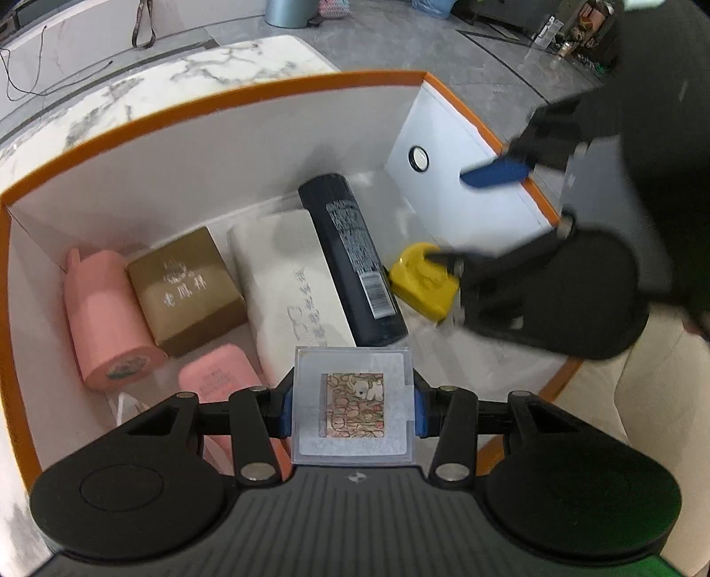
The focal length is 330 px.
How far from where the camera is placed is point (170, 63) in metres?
0.315

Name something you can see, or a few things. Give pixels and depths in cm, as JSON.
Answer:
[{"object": "pink case", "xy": [217, 373], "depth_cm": 16.4}, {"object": "black bottle", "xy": [350, 253], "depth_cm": 22.3}, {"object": "white flat box", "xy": [288, 284], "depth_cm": 20.6}, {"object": "gold box", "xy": [186, 289], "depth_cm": 17.3}, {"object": "pink cup", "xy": [104, 320], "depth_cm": 14.5}, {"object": "white marbled table", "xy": [212, 71], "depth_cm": 32.0}]

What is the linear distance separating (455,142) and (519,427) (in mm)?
206

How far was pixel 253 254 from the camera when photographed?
0.209 m

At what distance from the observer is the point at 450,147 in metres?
0.223

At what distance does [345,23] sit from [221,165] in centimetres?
170.3

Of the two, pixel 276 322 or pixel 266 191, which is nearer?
pixel 276 322

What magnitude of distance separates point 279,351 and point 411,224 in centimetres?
16.6

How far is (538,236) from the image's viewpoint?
11.7 centimetres

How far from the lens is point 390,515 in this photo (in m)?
0.049

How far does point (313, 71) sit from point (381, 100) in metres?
0.221

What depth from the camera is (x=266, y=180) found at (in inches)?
9.19

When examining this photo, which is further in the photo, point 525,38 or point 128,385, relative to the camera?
point 525,38

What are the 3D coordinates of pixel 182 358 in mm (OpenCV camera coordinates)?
(-115, 41, 196)

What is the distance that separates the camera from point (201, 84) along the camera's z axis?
0.307 meters

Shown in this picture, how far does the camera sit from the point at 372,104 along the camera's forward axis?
21.2 centimetres

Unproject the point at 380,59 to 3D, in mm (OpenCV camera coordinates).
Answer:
(103, -1021, 1162)
